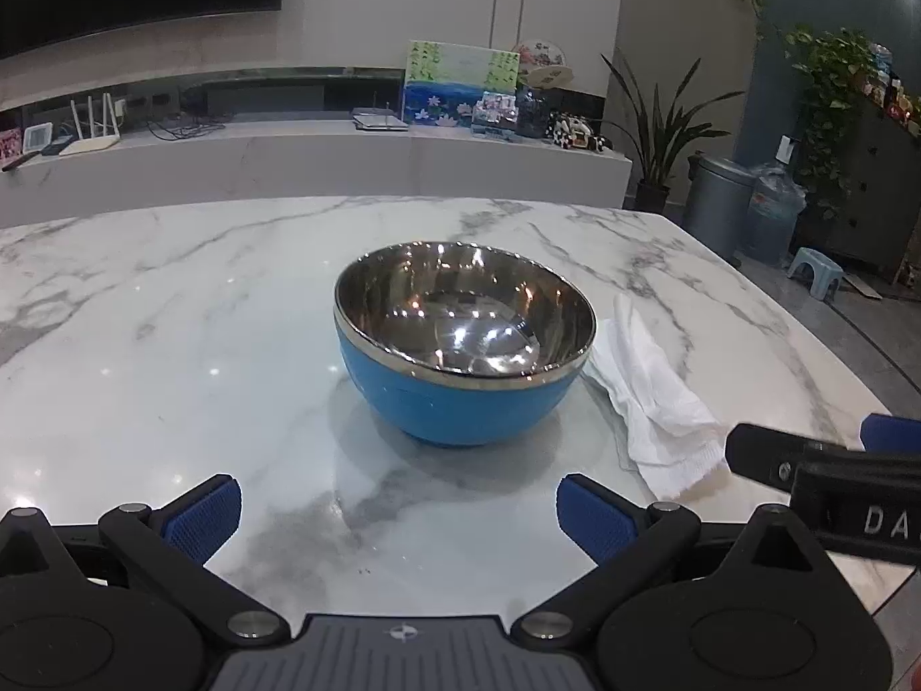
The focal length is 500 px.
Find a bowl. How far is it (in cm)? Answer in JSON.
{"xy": [462, 350], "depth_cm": 26.4}
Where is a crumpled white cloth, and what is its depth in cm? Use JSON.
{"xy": [653, 397], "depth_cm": 27.8}
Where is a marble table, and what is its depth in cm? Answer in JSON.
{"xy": [124, 330], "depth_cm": 31.8}
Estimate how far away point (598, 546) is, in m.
0.114
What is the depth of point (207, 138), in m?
1.284
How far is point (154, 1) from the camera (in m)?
1.103
